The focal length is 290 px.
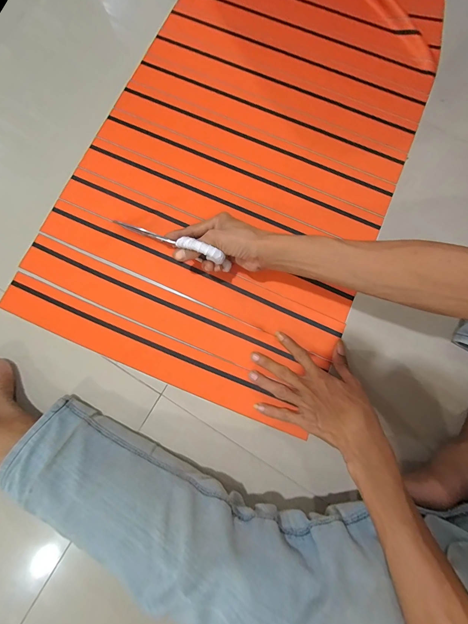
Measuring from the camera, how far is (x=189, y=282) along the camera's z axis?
0.443 m

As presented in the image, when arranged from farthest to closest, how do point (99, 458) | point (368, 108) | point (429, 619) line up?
1. point (368, 108)
2. point (99, 458)
3. point (429, 619)

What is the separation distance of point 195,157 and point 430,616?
1.919 ft

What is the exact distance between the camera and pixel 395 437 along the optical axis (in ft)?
1.413

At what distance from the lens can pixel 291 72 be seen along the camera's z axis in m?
0.449

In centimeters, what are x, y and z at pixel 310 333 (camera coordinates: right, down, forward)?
(11.6, 2.5, 43.7)

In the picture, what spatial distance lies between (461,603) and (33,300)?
1.936ft

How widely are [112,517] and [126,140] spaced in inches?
20.59

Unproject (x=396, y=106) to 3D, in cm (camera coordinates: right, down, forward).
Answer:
(27.9, -35.5, 43.5)

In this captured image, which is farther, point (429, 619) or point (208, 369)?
point (208, 369)

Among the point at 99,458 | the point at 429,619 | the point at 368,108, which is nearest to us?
the point at 429,619

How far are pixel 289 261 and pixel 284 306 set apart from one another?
103mm

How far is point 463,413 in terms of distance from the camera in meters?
0.428

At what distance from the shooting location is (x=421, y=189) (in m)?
0.433

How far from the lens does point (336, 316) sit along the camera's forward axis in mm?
436

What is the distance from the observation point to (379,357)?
1.427 feet

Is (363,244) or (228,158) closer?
(363,244)

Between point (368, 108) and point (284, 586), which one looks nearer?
point (284, 586)

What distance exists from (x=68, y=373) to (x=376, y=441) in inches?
16.29

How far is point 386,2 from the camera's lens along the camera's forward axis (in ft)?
1.377

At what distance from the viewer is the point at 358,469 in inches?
13.25

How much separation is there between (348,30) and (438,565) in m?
0.748

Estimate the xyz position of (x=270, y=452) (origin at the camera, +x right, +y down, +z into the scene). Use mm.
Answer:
(52, 185, 434)
